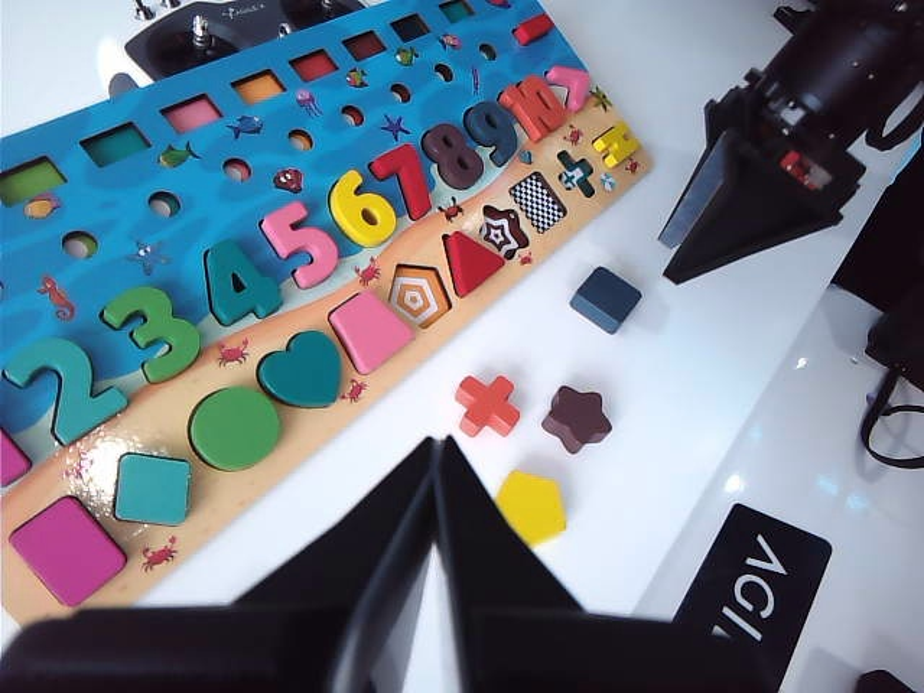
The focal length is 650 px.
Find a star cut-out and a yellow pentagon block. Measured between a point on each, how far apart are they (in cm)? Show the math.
Star cut-out: at (575, 419), depth ≈ 36.7 cm
Yellow pentagon block: at (530, 504), depth ≈ 34.6 cm
Offset across the image ≈ 5.1 cm
Depth offset = 36.7 - 34.6 = 2.1 cm
Distance = sqrt(offset across the image^2 + depth offset^2) = sqrt(5.1^2 + 2.1^2) = 5.5 cm
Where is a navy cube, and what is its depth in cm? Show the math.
Location: (604, 299)
Opposite edges: (582, 283), (627, 314)
Size in the image = sqrt((627 - 582)^2 + (314 - 283)^2) = 55 px
Physical size ≈ 3.3 cm
Distance from the camera = focal length * physical size / size in the image = 650 * 3.3 / 55 = 39.0 cm
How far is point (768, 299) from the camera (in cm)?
47.2
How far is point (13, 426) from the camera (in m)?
0.283
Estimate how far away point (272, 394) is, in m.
0.326
